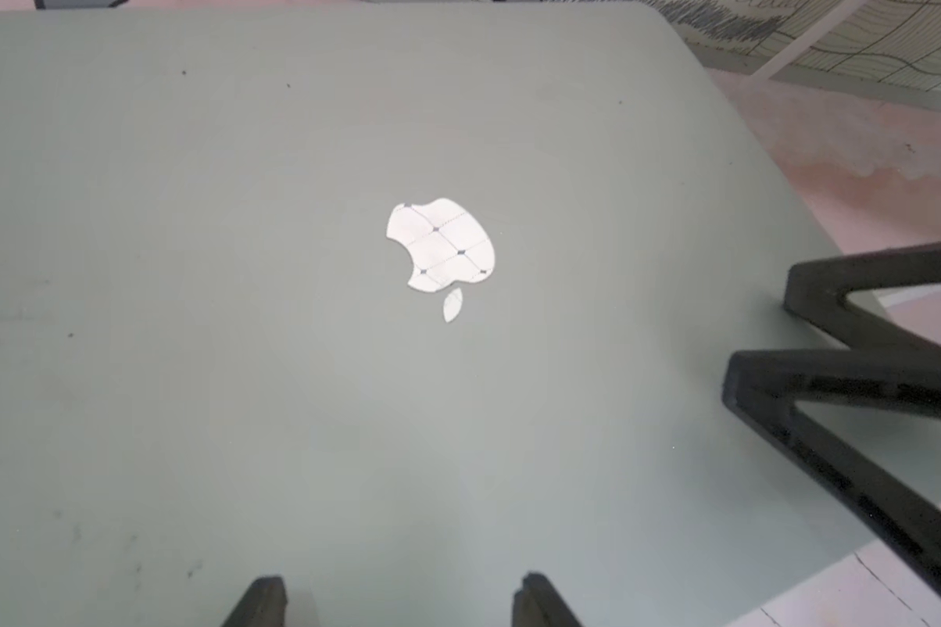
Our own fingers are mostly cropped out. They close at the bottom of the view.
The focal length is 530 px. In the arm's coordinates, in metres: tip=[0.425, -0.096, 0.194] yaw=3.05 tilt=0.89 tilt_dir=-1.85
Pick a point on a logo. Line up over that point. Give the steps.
Logo: pixel (448, 245)
Where the gripper would land: (386, 598)
Offset right in the picture ≈ 0.019 m
Offset up in the picture ≈ 0.084 m
Picture right, in the arm's axes = (cos(yaw), sin(yaw)) = (cos(3.05), sin(3.05)) = (-0.996, 0.091)
Picture up, in the arm's axes = (-sin(yaw), cos(yaw)) = (-0.091, -0.996)
Move = offset right × picture right + offset up × picture up = 0.019 × (-0.996, 0.091) + 0.084 × (-0.091, -0.996) = (-0.027, -0.082) m
Goal = tip + move = (0.425, -0.096) + (-0.027, -0.082) = (0.398, -0.178) m
Distance to move = √((-0.027)² + (-0.082)²) = 0.086 m
Lined up before moving (within 0.02 m)? 0.086 ≥ 0.02, so no
